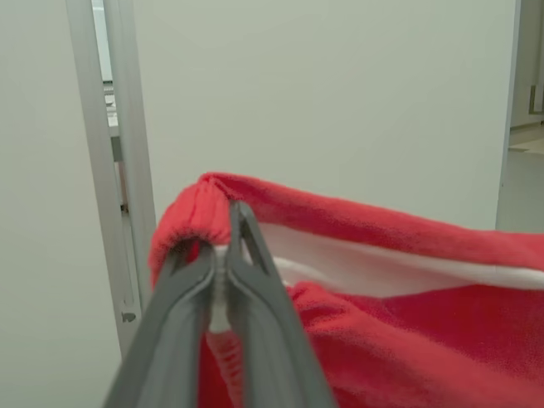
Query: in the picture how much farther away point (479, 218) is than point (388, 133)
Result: approximately 26.7 cm
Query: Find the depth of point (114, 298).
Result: approximately 57.7 cm
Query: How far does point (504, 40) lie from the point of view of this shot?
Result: approximately 105.8 cm
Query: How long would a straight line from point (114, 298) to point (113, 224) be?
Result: approximately 11.4 cm
